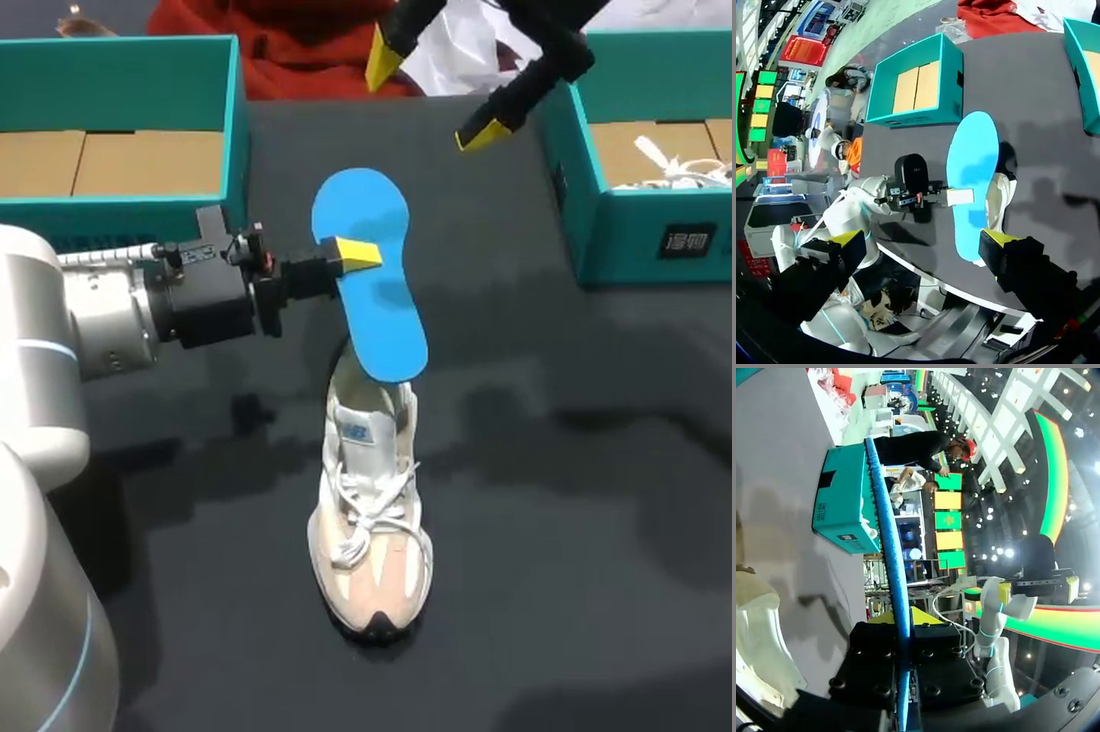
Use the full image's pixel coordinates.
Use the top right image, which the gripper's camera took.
**Depth-wise, which is further back, the insole @ (x=972, y=183) or the shoe @ (x=998, y=200)?**
the shoe

**Which is more close to camera, the spot at (x=861, y=48) or the spot at (x=931, y=154)?**
the spot at (x=931, y=154)

**Judging by depth only, is the spot at (x=922, y=112) nearer to the viewer than the spot at (x=959, y=282)?**
yes

**The spot at (x=844, y=153) or the spot at (x=827, y=57), farther from camera?**
the spot at (x=827, y=57)

**Tell me how far it is between the spot at (x=861, y=48) and the insole @ (x=972, y=183).**
397.1 centimetres

**Report the depth value at the spot at (x=900, y=131).**
68.1 centimetres

**What is the true 3D distance from the spot at (x=922, y=112) to the shoe @ (x=998, y=200)?**
31.5 centimetres

